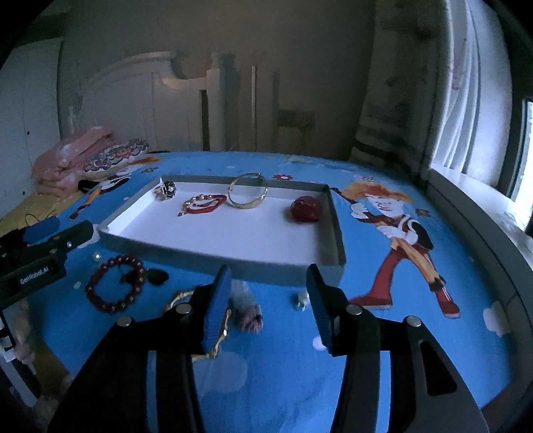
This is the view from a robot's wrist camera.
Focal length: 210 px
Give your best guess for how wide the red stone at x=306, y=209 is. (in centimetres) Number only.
4.2
